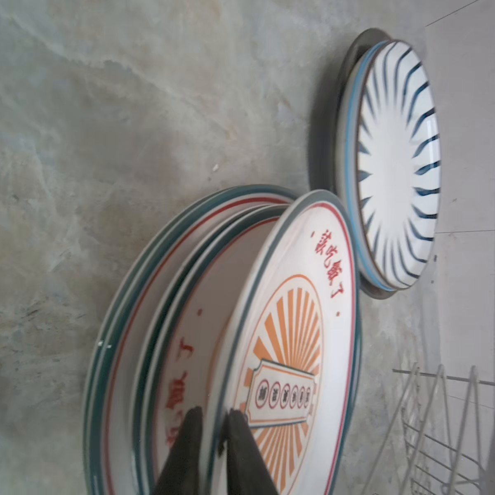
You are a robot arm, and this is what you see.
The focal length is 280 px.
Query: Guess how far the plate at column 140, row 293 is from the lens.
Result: I'd estimate 105 mm.
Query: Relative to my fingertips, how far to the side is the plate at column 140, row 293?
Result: 28 mm left to line up with the plate at column 140, row 293.
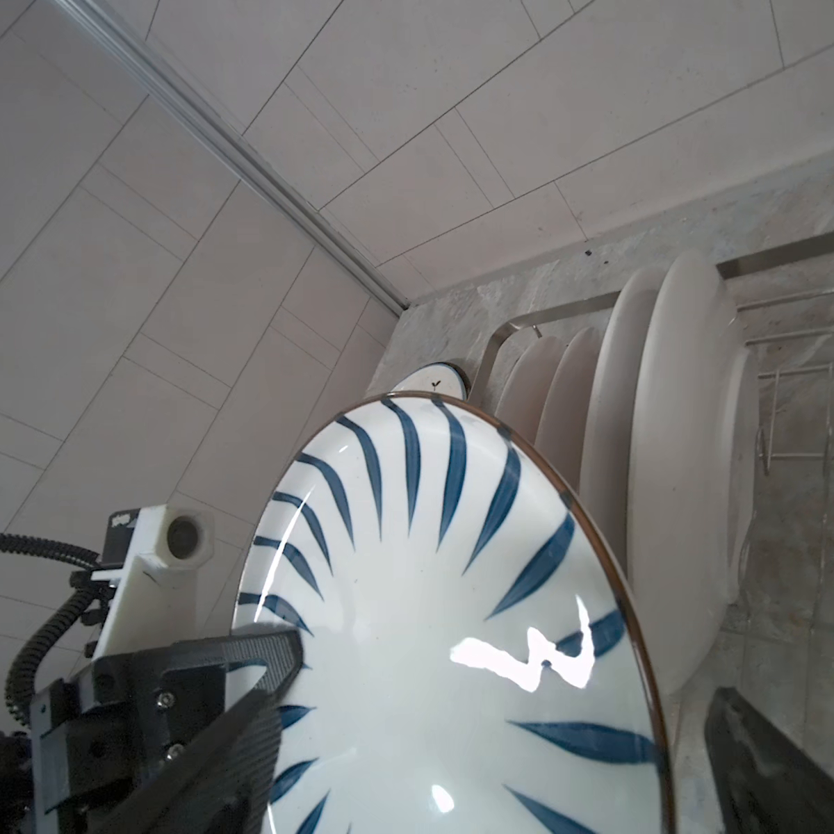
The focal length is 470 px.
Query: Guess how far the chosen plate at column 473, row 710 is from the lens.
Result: I'd estimate 147 mm.
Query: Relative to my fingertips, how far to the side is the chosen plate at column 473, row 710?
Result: 4 mm left to line up with the chosen plate at column 473, row 710.
